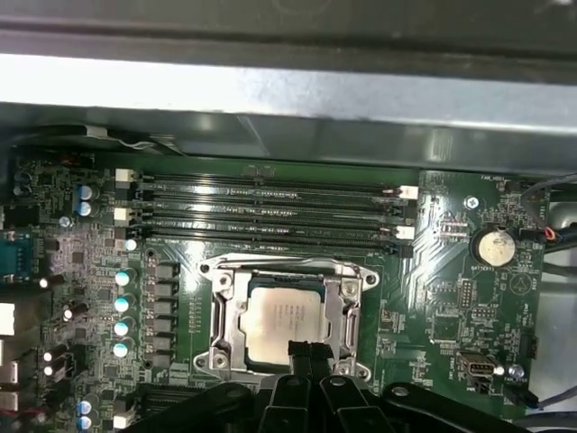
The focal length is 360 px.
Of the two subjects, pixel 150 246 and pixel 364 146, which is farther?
pixel 150 246

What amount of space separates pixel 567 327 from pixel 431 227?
0.11 metres

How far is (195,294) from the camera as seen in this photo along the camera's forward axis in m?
0.21

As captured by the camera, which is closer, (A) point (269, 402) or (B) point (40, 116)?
(A) point (269, 402)

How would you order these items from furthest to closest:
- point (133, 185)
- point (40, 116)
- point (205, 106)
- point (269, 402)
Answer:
1. point (133, 185)
2. point (40, 116)
3. point (269, 402)
4. point (205, 106)

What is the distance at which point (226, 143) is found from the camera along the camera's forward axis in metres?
0.17

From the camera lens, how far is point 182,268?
0.681 feet

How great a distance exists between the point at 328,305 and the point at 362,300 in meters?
0.02

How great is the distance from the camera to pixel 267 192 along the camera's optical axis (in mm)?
202

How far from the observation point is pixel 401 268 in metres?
0.20

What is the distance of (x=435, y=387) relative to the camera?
209 mm

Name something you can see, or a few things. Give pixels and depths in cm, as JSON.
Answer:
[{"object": "silvery-grey cpu", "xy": [281, 325], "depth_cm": 20.0}, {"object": "green motherboard", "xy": [450, 299], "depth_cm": 20.5}]

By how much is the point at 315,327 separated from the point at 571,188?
175 mm

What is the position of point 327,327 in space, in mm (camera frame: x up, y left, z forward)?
(-60, -22, 201)

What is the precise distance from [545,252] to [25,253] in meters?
0.31

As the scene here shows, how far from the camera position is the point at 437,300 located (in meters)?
0.20

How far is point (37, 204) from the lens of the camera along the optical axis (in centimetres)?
20.8

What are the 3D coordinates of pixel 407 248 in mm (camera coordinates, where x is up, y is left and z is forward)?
(-14, -62, 186)
